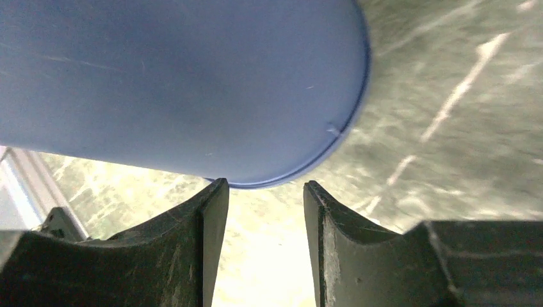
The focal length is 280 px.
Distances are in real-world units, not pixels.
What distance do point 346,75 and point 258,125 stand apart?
0.084 meters

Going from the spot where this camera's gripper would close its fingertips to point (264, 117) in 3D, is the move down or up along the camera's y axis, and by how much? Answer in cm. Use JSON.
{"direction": "up", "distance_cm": 4.2}

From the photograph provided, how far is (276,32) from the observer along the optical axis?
0.147 metres

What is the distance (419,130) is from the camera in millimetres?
225

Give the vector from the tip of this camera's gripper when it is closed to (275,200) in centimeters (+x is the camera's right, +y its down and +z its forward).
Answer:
(0.5, 2.8, 12.0)

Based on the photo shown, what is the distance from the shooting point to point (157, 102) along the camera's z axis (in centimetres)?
13.8

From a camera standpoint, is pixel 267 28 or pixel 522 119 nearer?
pixel 267 28

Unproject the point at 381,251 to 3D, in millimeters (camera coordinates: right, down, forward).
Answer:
(17, 16, 45)

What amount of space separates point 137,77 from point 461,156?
0.738 ft

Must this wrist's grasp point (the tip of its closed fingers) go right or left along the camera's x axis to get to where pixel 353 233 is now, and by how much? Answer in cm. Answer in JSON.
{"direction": "right", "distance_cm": 2.6}

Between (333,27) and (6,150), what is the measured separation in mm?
620

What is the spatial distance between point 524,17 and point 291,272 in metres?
0.276

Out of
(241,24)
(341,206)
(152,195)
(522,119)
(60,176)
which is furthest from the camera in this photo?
(60,176)

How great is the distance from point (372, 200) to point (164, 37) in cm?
19.5

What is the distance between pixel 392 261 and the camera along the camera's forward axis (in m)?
0.045

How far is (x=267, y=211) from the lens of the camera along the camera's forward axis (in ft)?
0.891

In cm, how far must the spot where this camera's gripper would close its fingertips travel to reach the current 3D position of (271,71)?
6.7

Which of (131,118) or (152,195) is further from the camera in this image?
(152,195)

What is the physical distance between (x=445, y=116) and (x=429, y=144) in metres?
0.026

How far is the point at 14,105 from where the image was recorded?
0.110 m

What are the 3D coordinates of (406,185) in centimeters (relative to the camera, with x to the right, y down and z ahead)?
(10.5, 2.7, 22.4)

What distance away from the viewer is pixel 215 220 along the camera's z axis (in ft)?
0.389

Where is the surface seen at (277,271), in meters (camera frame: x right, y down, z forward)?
(0.001, 0.112, 0.260)

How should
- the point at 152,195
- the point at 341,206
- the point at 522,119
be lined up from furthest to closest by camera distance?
the point at 152,195 → the point at 522,119 → the point at 341,206

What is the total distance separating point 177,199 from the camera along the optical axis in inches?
12.65

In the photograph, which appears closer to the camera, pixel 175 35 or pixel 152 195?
pixel 175 35

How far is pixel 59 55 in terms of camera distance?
103 mm
